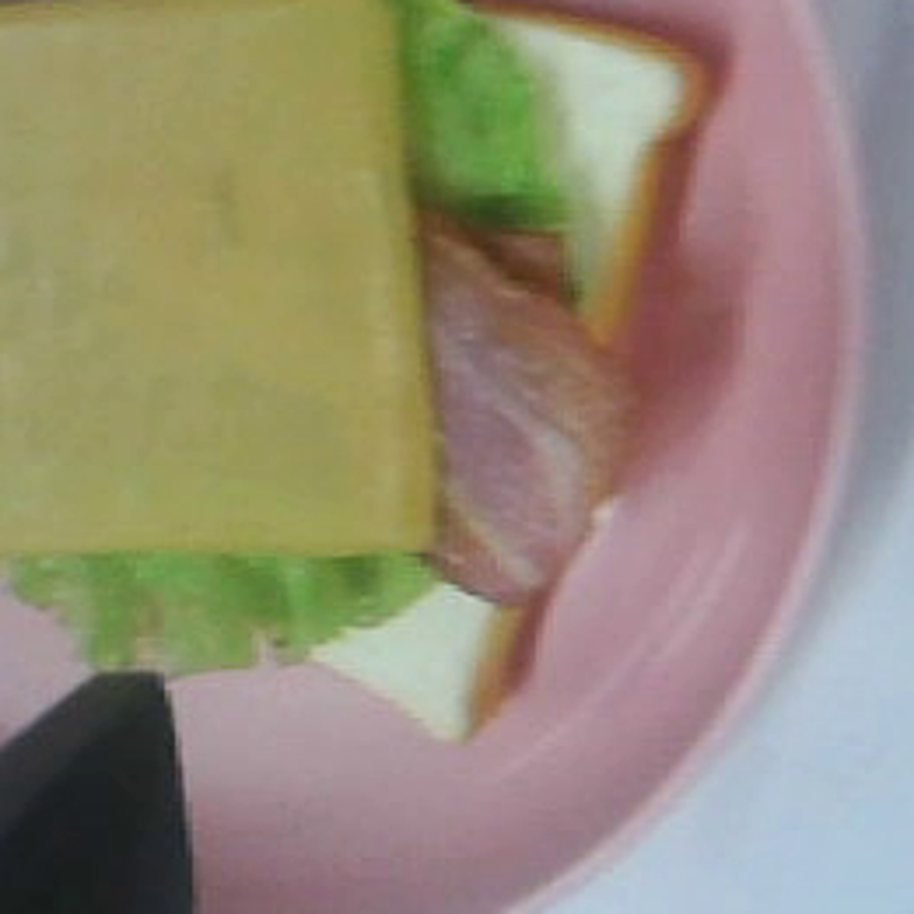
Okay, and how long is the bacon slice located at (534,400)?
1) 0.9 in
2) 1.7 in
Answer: 2
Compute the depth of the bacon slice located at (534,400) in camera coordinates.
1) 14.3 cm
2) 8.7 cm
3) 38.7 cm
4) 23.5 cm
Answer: 4
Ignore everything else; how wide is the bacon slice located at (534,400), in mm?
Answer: 27 mm
